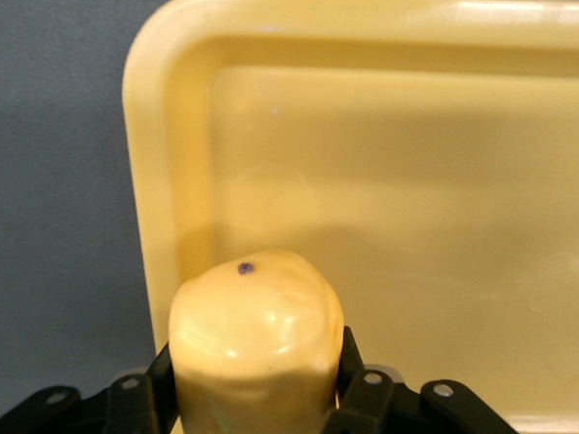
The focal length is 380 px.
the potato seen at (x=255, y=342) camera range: 122 mm
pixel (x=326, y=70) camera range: 153 mm
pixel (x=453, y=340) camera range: 209 mm
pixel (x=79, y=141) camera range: 166 mm
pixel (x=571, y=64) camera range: 146 mm
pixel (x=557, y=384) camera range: 223 mm
